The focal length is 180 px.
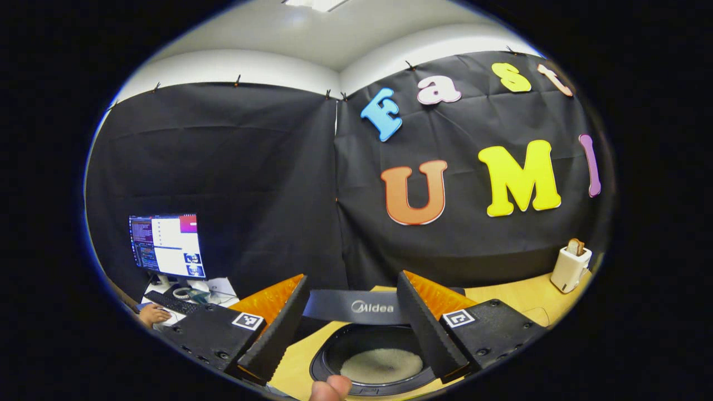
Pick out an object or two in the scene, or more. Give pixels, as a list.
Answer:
- inner pot [372,359]
- monitor [166,245]

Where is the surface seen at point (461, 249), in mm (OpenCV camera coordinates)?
(408, 204, 567)

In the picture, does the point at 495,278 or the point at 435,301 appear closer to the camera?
the point at 435,301

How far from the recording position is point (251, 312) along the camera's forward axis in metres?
0.071

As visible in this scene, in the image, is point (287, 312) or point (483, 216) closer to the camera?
point (287, 312)

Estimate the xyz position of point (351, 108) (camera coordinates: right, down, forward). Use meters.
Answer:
(-0.023, -0.698, 1.002)

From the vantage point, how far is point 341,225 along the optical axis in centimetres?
97.4

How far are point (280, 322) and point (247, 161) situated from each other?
0.822m

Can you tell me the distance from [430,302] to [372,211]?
2.479 ft

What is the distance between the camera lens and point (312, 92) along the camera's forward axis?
3.081ft

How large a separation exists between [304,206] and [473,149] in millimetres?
822

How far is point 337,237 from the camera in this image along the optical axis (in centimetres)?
95.9

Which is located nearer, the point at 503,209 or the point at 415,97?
the point at 503,209

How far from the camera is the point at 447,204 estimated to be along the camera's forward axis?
0.621 metres

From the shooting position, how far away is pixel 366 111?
92.0 cm

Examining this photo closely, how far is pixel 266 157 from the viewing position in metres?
0.751

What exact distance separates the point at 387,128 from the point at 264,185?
0.687m

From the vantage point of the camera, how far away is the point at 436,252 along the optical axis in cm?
63.0
